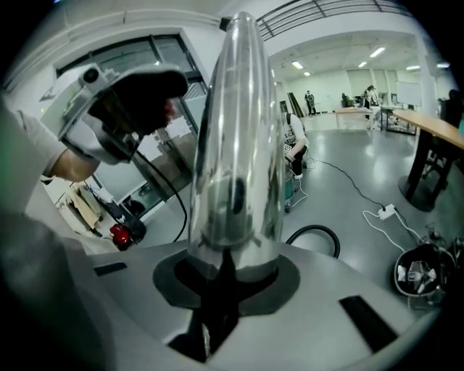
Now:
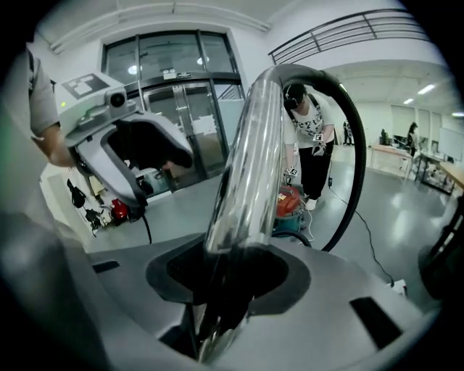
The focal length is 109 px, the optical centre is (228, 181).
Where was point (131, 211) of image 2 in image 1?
[133, 233]
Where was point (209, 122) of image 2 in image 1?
[181, 124]
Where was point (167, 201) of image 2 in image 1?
[163, 212]
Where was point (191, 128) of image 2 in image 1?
[166, 133]
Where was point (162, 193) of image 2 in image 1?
[154, 206]
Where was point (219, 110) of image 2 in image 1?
[188, 109]
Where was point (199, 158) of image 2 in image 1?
[180, 160]
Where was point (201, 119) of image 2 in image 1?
[174, 123]
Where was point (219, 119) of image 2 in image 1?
[190, 118]
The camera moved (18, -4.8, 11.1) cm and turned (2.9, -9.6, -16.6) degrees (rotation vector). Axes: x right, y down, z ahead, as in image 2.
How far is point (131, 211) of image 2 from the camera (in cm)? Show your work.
Match in image 1: (133, 233)
Lens distortion: too large to triangulate
Estimated depth ≈ 170.2 cm
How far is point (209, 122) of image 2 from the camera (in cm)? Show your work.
Match in image 1: (181, 124)
Lens distortion: too large to triangulate
Estimated depth ≈ 257.8 cm
